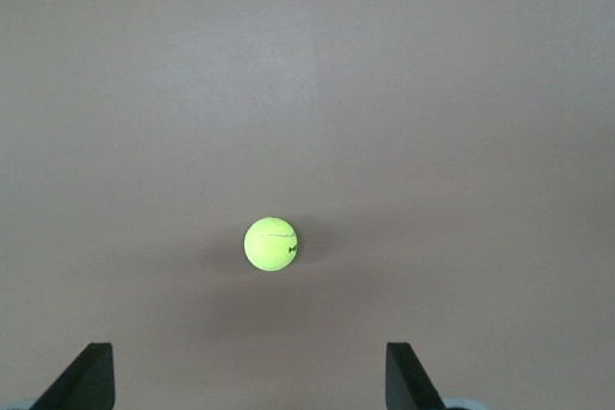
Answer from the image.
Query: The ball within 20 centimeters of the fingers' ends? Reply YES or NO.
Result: NO
